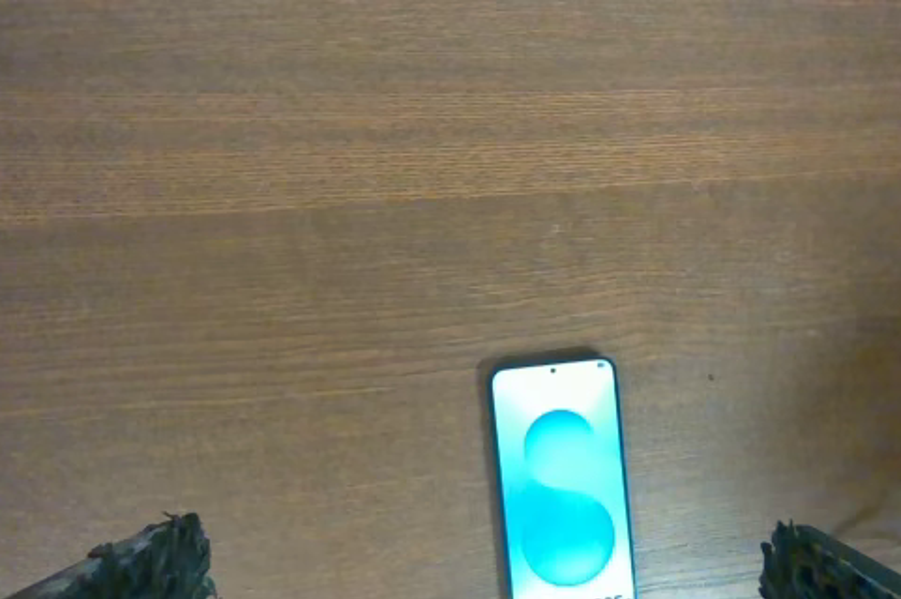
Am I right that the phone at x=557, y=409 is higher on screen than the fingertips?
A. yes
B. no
A
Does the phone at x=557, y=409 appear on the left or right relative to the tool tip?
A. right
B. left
A
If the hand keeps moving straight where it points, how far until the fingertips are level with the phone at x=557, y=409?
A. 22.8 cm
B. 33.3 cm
A
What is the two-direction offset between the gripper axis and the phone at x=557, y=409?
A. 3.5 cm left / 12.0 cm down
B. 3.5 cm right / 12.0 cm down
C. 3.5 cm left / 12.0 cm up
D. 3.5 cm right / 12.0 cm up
B
